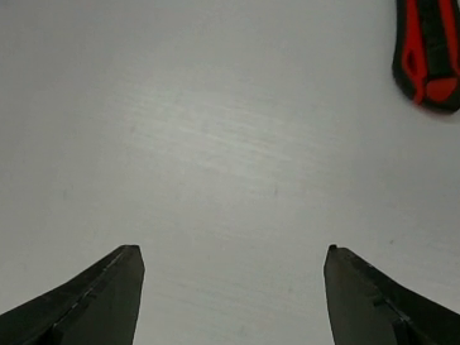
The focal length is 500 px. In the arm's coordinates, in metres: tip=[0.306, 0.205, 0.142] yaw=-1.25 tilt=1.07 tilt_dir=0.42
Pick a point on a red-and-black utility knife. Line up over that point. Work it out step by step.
Red-and-black utility knife: pixel (430, 44)
Spot straight below the gripper: (281, 272)
Offset right in the image ≈ 0.088 m
Offset up in the image ≈ 0.122 m
Image right, in the arm's axes = (cos(yaw), sin(yaw)) = (cos(-1.25), sin(-1.25)) = (0.315, -0.949)
Image up, in the arm's axes = (-sin(yaw), cos(yaw)) = (0.949, 0.315)
Move = offset right × image right + offset up × image up = 0.088 × (0.315, -0.949) + 0.122 × (0.949, 0.315) = (0.143, -0.045) m
New position = tip + move = (0.306, 0.205) + (0.143, -0.045) = (0.449, 0.160) m
Distance to move = √(0.143² + (-0.045)²) = 0.150 m
Already lined up (within 0.02 m)? 0.150 ≥ 0.02, so no
